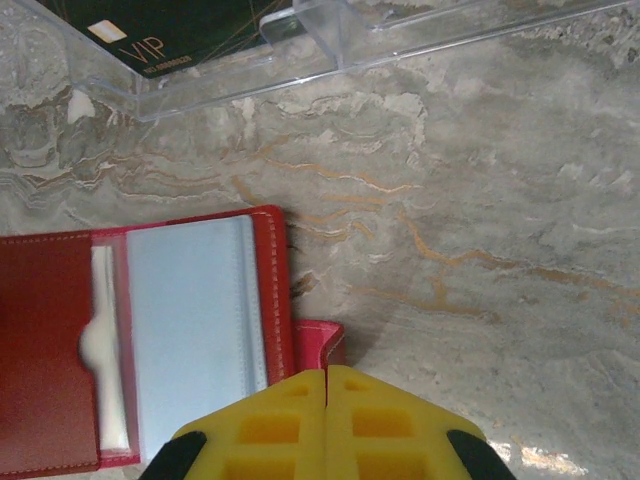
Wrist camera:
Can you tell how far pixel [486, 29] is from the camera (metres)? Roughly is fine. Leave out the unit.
0.11
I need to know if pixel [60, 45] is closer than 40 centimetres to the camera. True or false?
True.
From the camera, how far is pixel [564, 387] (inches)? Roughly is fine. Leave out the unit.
4
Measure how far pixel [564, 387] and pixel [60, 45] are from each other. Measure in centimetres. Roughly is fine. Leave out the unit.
26
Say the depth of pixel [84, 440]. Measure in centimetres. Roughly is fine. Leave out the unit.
17
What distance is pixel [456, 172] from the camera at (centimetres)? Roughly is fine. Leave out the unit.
12
